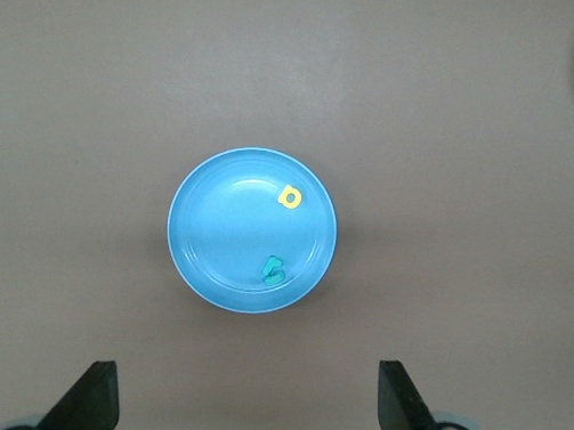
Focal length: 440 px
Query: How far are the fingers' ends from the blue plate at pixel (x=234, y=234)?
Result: 377 millimeters
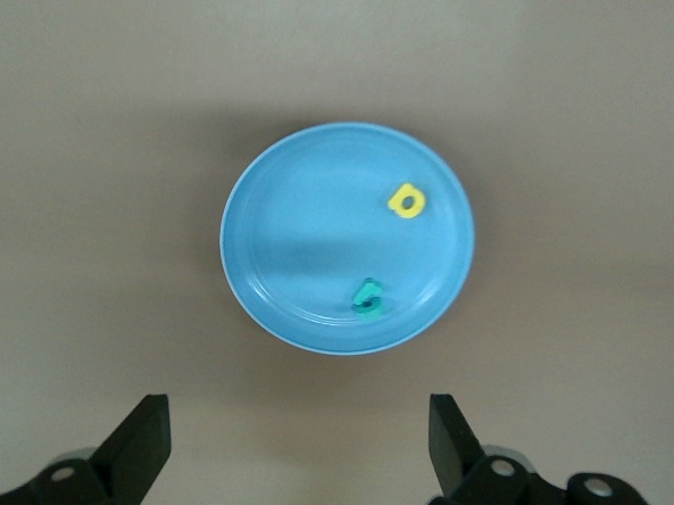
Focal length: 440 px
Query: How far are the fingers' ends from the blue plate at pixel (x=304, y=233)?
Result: 209 millimeters
